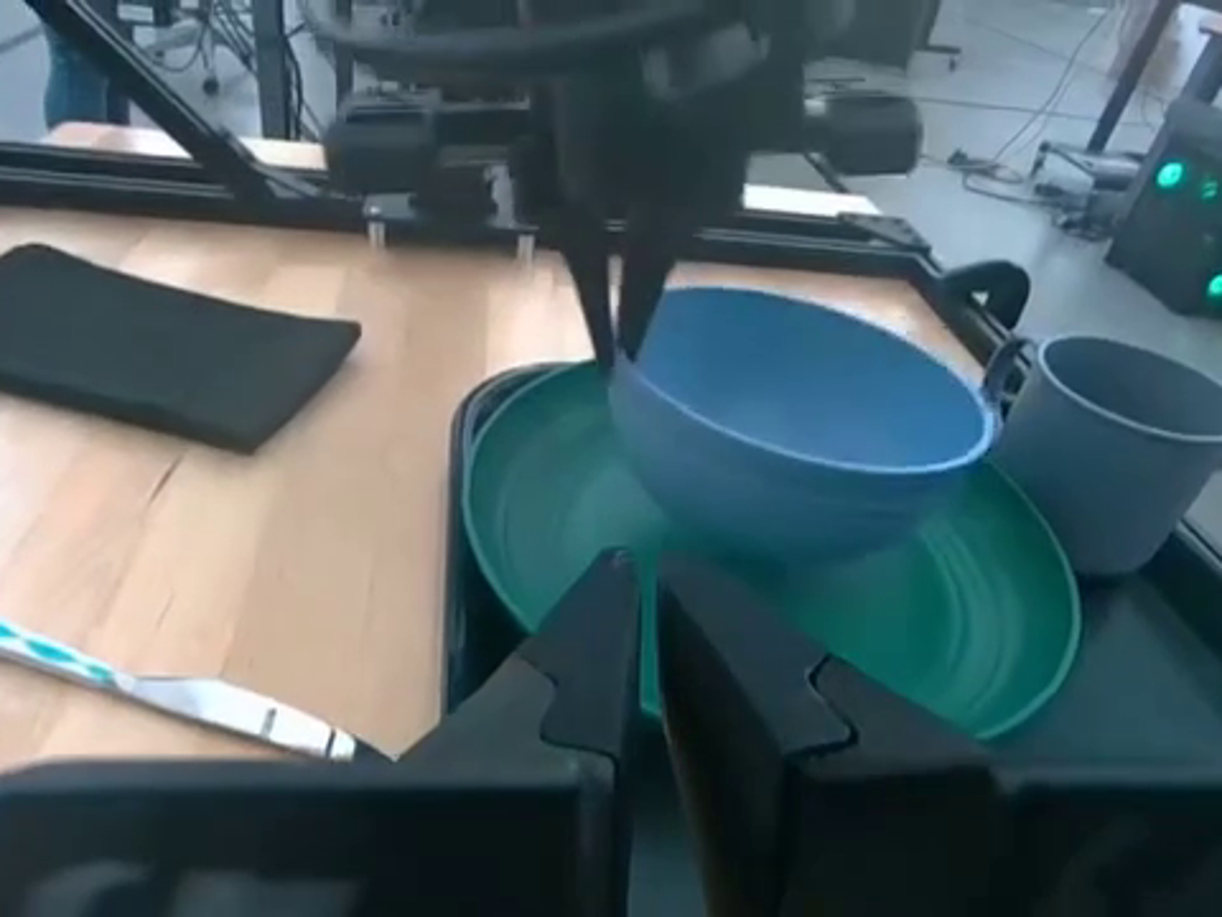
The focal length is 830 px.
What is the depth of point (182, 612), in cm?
31.0
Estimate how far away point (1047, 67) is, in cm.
437.1
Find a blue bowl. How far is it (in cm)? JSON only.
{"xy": [798, 421], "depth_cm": 38.8}
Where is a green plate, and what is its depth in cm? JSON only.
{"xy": [963, 638], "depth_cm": 32.9}
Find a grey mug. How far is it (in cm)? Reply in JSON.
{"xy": [1129, 447], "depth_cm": 33.9}
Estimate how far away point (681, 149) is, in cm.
24.8
